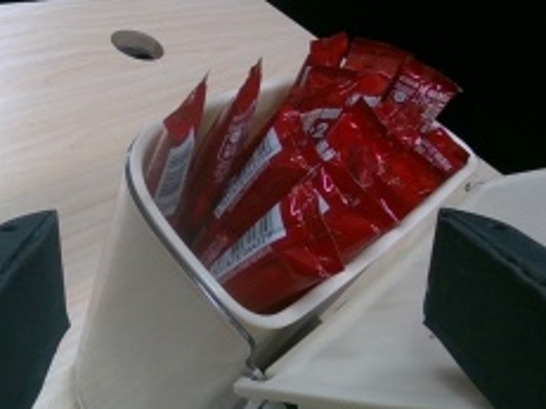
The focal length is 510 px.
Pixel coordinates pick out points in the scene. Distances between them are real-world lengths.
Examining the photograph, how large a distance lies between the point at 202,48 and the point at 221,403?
0.42m

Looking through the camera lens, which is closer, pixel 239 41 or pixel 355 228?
pixel 355 228

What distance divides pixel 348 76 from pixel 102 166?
0.19 meters

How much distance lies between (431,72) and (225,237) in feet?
0.39

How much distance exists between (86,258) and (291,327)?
177mm

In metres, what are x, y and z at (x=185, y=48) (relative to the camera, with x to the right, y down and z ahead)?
(-0.084, -0.148, 0.482)

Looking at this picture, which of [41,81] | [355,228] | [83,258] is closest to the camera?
[355,228]

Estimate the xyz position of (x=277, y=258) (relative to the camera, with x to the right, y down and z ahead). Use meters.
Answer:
(0.001, 0.014, 0.137)

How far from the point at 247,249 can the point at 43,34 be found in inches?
13.81

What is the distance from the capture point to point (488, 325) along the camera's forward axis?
8.6 cm

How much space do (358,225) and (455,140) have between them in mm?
106

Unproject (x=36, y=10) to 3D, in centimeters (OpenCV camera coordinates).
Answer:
(-20.5, -16.9, 42.2)

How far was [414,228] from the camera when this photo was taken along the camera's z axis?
0.18 metres

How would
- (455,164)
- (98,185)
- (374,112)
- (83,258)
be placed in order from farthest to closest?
1. (98,185)
2. (83,258)
3. (455,164)
4. (374,112)

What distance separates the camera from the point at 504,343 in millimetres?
83

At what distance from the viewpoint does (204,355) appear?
0.440ft

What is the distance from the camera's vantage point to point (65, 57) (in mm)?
391

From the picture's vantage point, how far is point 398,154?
18.9cm

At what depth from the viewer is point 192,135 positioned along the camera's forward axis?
5.45 inches

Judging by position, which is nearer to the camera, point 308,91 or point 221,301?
point 221,301

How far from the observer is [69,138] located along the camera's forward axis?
332 millimetres

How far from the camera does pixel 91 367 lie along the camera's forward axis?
0.637ft

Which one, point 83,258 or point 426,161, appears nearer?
point 426,161
